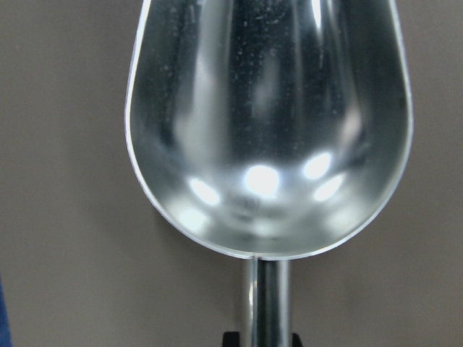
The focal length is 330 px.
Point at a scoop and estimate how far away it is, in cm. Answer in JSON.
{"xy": [269, 108], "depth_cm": 14.3}
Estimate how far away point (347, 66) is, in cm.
13.9
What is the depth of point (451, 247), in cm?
16.5
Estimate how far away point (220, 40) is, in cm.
13.9
